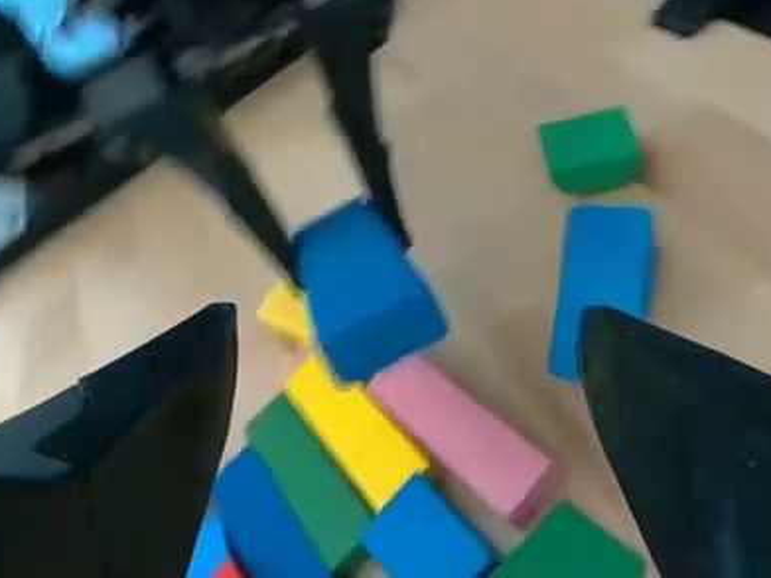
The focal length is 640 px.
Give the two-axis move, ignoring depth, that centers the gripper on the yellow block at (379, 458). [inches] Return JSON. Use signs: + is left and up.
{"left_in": 0, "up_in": -4}
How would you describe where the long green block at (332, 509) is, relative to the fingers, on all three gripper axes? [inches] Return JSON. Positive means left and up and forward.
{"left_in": 1, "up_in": -4, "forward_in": 3}
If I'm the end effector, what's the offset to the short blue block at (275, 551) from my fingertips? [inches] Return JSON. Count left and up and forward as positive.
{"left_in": 2, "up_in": -5, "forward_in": 3}
